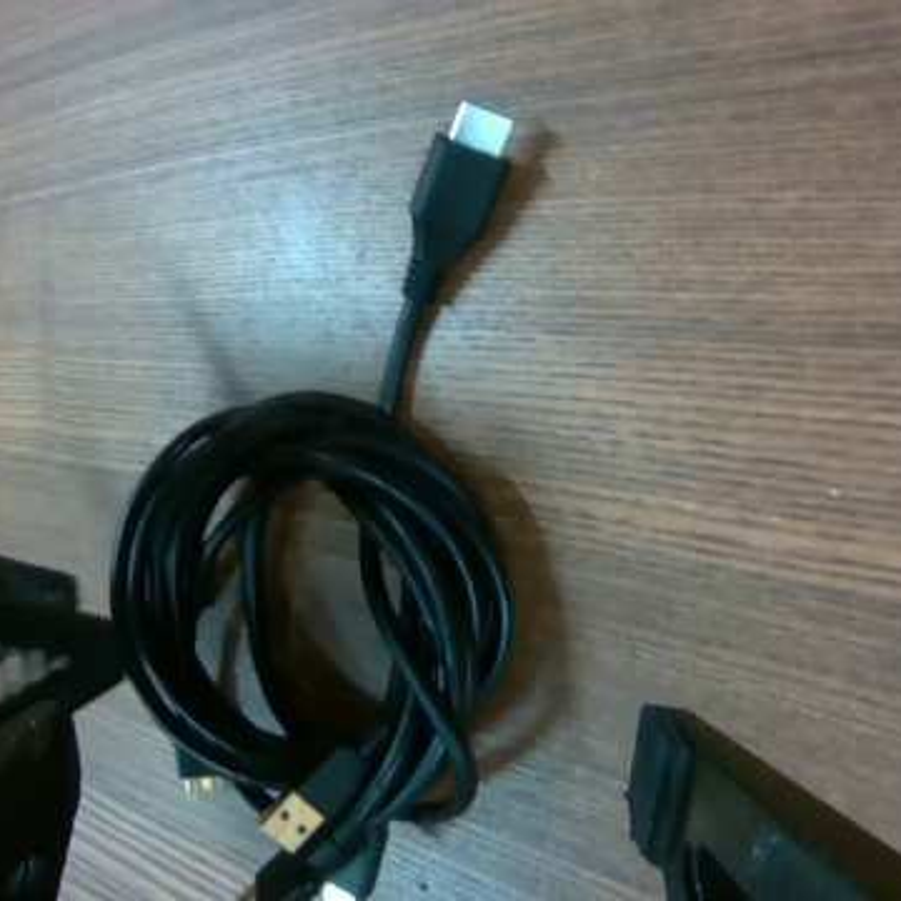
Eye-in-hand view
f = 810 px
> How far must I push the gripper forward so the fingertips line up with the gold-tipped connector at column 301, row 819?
7.2 cm
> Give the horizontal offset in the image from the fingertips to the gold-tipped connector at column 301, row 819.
Left: 1.7 cm
